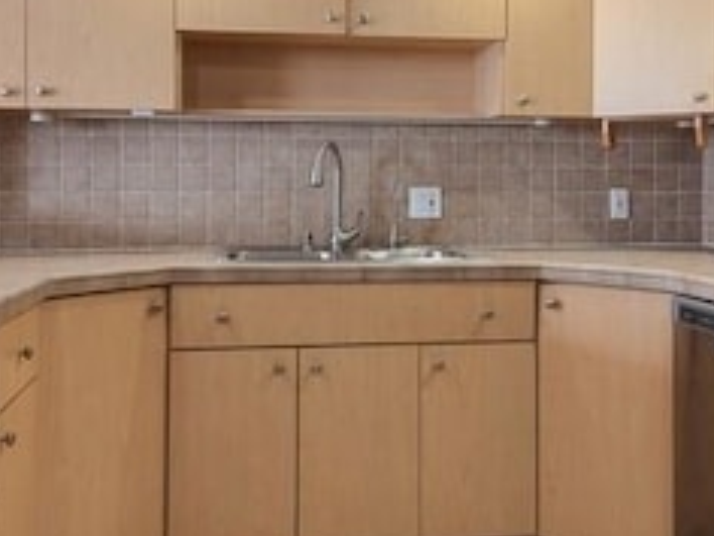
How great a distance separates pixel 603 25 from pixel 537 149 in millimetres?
503

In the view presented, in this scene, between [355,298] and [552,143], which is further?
[552,143]

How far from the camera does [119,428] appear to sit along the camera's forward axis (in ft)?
7.61

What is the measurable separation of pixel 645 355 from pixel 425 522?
0.78 metres

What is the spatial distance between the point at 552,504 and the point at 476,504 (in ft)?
0.71

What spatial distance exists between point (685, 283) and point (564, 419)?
55 centimetres

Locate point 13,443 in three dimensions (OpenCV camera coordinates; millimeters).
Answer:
(-730, 366, 1916)

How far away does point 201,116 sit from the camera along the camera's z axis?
2.78 m

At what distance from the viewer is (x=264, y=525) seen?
2487 mm

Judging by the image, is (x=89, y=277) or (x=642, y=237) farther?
(x=642, y=237)

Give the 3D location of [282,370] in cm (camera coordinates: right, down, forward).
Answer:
(-20, 27, 245)

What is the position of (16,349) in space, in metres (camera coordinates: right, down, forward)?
(-0.73, 0.17, 1.91)

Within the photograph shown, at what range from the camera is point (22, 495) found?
6.62 feet

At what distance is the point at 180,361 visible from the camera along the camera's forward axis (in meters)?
2.42

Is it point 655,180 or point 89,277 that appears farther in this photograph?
point 655,180

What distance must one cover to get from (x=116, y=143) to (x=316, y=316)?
0.97 meters

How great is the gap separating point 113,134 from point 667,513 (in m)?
2.01

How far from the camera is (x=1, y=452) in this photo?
1836mm

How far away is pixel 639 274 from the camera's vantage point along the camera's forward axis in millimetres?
2304

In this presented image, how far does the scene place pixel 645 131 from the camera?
10.2ft

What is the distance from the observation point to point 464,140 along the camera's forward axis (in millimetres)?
3035
